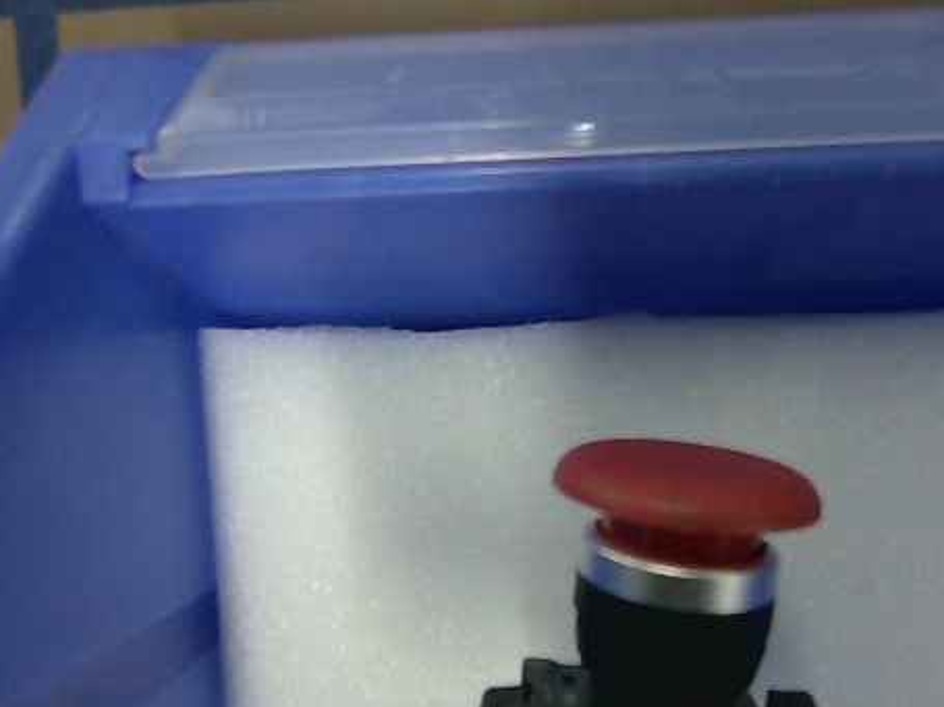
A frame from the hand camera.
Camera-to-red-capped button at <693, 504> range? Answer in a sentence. From where the picture was taken, the red-capped button at <693, 504> is about 5.1 inches away.
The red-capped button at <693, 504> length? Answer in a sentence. Taking its longest dimension, the red-capped button at <693, 504> measures about 1.4 inches.
